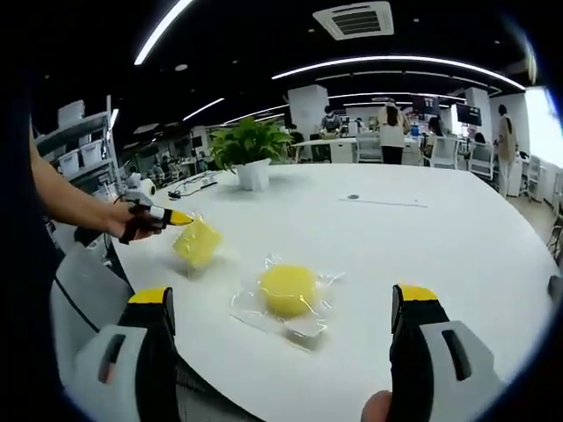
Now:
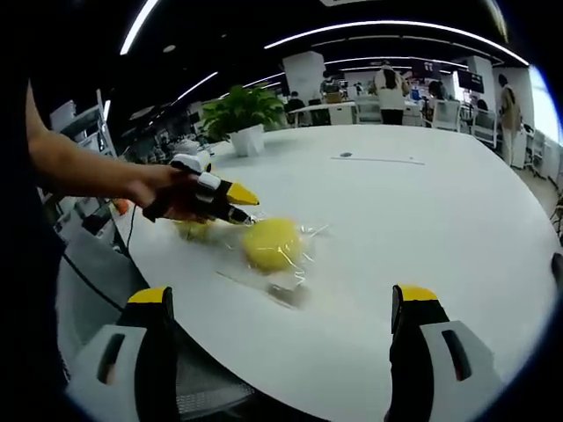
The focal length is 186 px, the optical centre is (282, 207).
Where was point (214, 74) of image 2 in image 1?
[220, 100]
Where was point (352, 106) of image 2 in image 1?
[353, 143]
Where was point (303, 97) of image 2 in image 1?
[305, 130]
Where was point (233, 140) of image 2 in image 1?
[239, 172]
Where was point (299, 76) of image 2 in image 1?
[302, 110]
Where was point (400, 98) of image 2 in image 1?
[401, 135]
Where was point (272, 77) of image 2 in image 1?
[276, 108]
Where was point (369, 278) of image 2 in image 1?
[385, 322]
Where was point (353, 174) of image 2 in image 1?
[362, 218]
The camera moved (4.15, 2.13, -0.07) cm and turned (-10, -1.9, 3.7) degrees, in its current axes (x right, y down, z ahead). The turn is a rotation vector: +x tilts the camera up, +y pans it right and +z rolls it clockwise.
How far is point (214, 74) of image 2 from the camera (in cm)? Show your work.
Same point in image 1: (220, 100)
Lens distortion: too large to triangulate
Estimated depth ≈ 413.2 cm
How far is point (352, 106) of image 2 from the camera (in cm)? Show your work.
Same point in image 1: (353, 143)
Lens distortion: too large to triangulate
Estimated depth ≈ 260.4 cm
